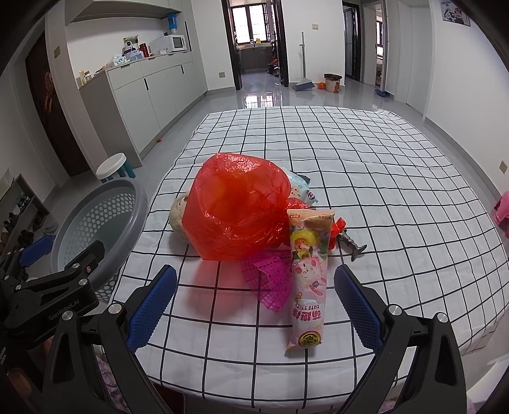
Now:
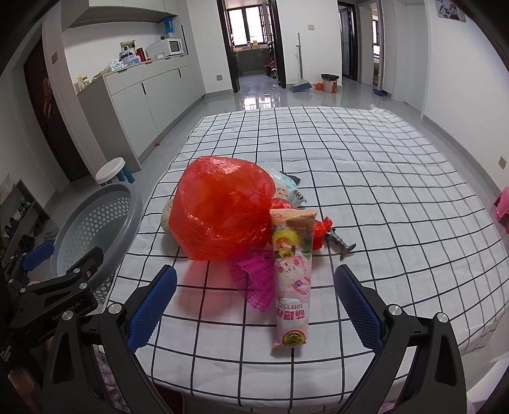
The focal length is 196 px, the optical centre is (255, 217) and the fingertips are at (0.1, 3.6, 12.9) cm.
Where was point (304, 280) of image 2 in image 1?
[320, 281]
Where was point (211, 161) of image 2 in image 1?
[229, 158]
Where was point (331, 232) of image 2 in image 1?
[343, 233]
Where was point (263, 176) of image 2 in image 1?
[281, 175]
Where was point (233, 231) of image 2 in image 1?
[250, 231]
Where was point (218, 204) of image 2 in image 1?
[234, 202]
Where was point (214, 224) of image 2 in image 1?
[231, 222]
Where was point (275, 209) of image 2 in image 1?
[292, 209]
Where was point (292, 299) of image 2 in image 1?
[309, 300]
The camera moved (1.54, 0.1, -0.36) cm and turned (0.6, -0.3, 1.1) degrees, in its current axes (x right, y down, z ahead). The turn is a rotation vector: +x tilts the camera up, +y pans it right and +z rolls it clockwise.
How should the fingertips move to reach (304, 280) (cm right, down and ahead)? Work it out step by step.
Match in image 1: (320, 281)
Lens distortion: too large to triangulate
Depth by eye ≈ 15.4 cm
Right of the camera ≈ 4.1 cm
Down from the camera ≈ 5.3 cm
Offset = (right, down, depth) - fingertips = (4.1, 5.3, 15.4) - (0.1, 3.6, 12.9) = (4.0, 1.7, 2.5) cm
Would the fingertips close on that exact spot? no
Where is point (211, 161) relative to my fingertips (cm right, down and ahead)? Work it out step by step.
Match in image 1: (229, 158)
Lens distortion: small
Corrected for the turn = (229, 158) rotated by (-0.6, 0.3, -1.1) degrees = (229, 161)
Shift in x = 229 - 211 = 18 px
Pixels from centre = 229 - 255 = -26 px
Depth = (focal length * move right - pixels from centre * move ahead) / shift = (196 * 1.54 - (-26) * (-0.36)) / 18 = (301.84 - 9.36) / 18 = 292.48 / 18 = 16.2 cm
Right of the camera ≈ -3.8 cm
Down from the camera ≈ -4.9 cm
Offset = (right, down, depth) - fingertips = (-3.8, -4.9, 16.2) - (0.1, 3.6, 12.9) = (-3.9, -8.5, 3.3) cm
Would the fingertips close on that exact spot? no
